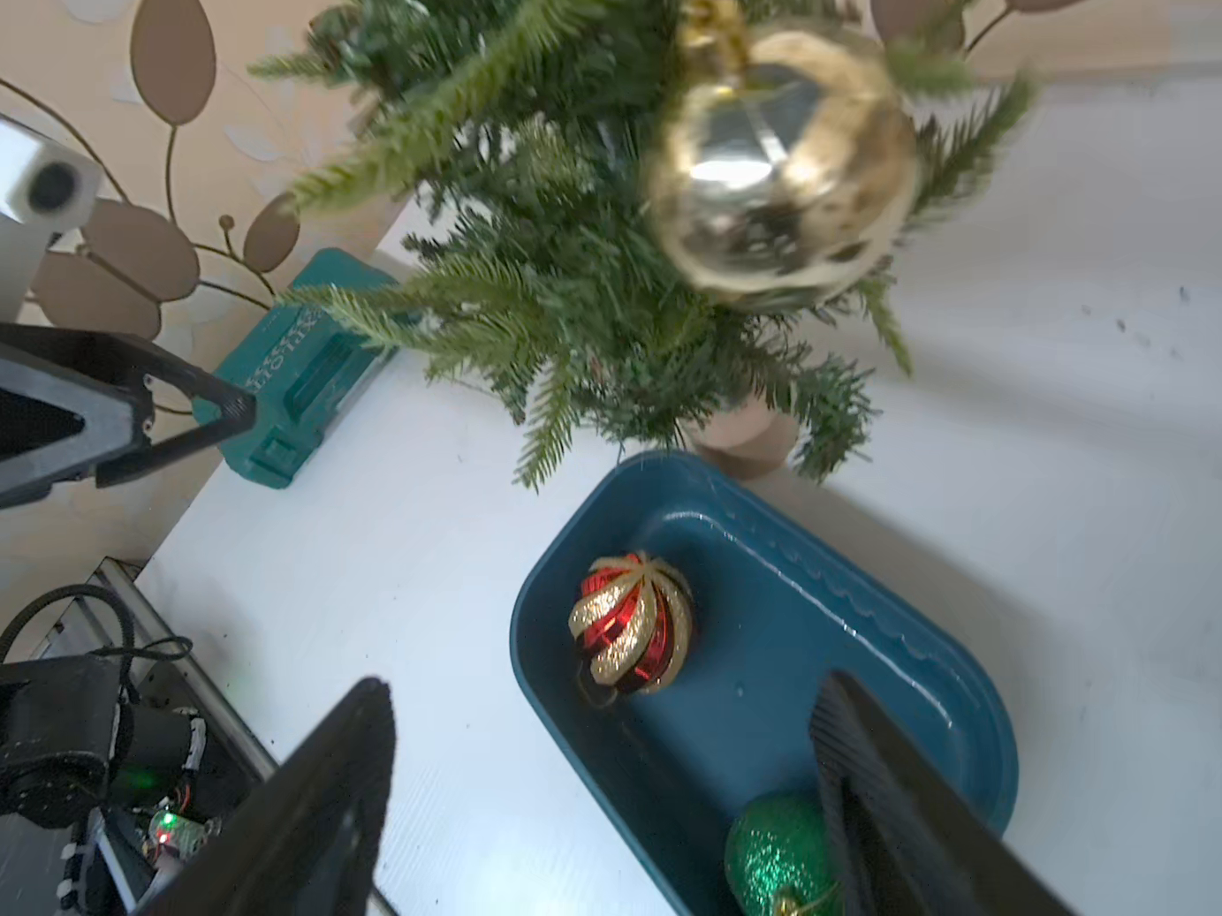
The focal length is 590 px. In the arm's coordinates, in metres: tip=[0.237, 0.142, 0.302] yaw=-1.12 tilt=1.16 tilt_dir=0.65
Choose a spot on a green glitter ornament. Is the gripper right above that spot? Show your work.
Green glitter ornament: pixel (772, 856)
Where the gripper would land: (827, 823)
Gap right in the image ~ -0.024 m
Gap up in the image ~ -0.014 m
Image right, in the arm's axes = (cos(yaw), sin(yaw)) = (cos(-1.12), sin(-1.12)) = (0.436, -0.900)
Image up, in the arm's axes = (-sin(yaw), cos(yaw)) = (0.900, 0.436)
Move = gap right * image right + gap up * image up = -0.024 * (0.436, -0.900) + (-0.014) * (0.900, 0.436) = (-0.023, 0.015) m
Target = tip + move = (0.237, 0.142) + (-0.023, 0.015) = (0.214, 0.157) m
Length of the move = sqrt((-0.023)**2 + 0.015**2) = 0.027 m
Lined up (within 0.02 m)? 0.027 >= 0.02, so no
